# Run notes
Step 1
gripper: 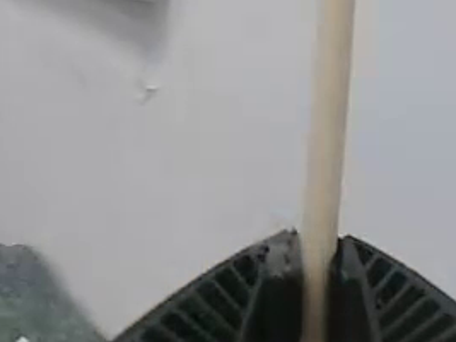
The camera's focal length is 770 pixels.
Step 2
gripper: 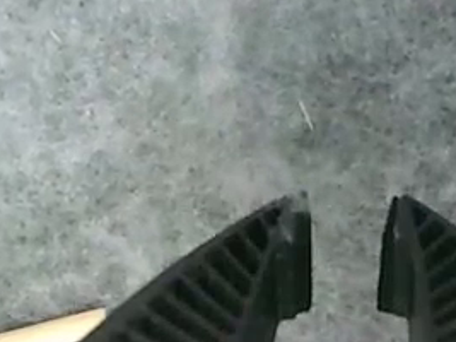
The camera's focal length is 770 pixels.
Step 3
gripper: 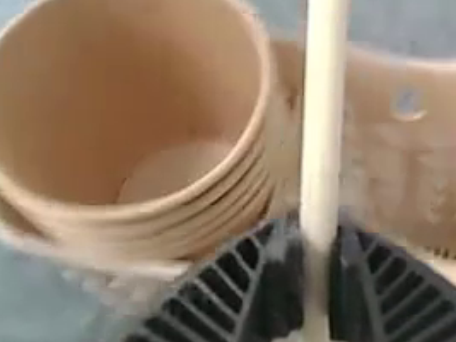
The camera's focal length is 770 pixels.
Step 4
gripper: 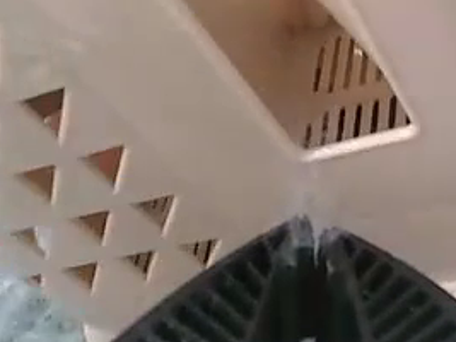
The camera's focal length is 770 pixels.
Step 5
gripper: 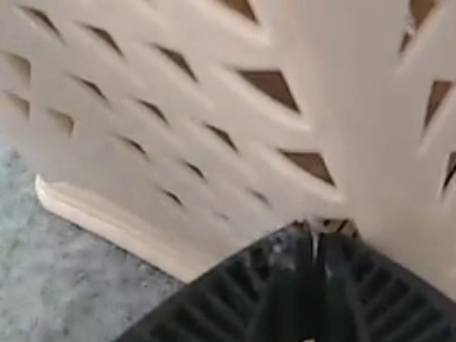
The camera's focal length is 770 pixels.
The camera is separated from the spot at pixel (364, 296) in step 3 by 11 cm.
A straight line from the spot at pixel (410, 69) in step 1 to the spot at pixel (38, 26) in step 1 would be 31 cm long.
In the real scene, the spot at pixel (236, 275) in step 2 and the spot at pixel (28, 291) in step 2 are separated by 6 cm, point to point.
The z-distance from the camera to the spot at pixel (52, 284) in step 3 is 38 cm.
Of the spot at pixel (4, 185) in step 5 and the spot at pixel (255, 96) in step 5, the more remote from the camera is the spot at pixel (4, 185) in step 5.
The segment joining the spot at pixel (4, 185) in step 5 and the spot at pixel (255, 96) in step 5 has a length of 15 cm.
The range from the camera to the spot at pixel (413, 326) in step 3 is 10 cm.
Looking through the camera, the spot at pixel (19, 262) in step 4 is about 18 cm away.
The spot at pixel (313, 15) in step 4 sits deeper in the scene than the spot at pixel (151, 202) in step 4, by 8 cm.
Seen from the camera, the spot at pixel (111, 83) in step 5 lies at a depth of 13 cm.
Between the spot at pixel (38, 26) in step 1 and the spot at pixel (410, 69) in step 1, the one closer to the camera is the spot at pixel (410, 69) in step 1.
